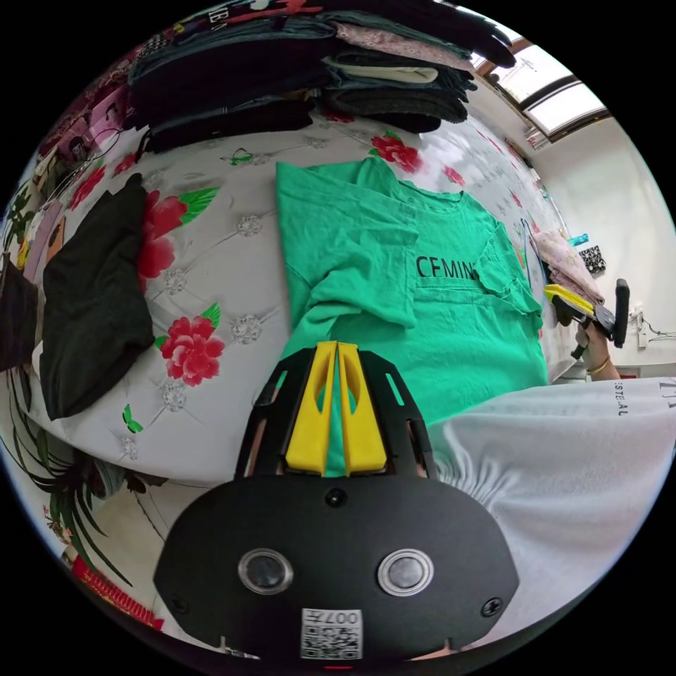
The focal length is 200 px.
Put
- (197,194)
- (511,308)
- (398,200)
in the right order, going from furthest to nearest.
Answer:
(511,308), (398,200), (197,194)

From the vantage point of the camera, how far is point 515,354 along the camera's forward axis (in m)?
0.343

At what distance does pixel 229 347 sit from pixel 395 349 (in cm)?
22.0

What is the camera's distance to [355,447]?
6.5 cm

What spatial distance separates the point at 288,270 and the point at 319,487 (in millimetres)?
231

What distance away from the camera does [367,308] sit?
0.756ft

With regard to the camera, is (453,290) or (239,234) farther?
(453,290)

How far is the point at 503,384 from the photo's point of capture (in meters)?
0.332

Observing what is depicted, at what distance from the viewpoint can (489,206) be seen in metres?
0.420

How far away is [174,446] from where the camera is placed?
18.5 centimetres

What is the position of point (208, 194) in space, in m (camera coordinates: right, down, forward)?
(-0.209, -0.235, 0.218)

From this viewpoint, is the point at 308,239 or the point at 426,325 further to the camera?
the point at 426,325

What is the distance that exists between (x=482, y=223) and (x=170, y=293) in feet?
2.187

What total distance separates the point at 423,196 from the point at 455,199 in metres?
0.120

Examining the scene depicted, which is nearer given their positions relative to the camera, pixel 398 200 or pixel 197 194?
pixel 197 194

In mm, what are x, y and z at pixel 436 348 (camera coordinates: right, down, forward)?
(151, 7, 289)

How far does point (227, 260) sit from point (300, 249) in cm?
10.1

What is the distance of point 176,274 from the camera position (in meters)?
0.205

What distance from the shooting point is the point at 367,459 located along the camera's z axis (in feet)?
0.202

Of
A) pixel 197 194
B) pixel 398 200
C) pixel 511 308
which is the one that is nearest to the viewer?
pixel 197 194

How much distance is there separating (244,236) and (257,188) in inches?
3.86

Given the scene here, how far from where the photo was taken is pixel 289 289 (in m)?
0.235

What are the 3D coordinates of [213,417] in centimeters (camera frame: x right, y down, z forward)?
(-15.6, 9.1, 20.5)
